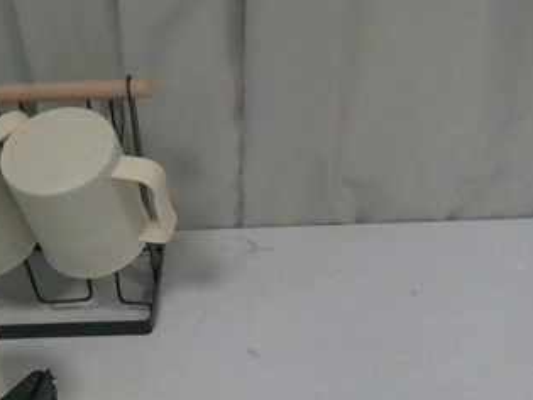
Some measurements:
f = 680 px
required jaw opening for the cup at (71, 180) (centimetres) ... 8
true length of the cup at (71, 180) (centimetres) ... 12
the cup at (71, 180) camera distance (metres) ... 0.41
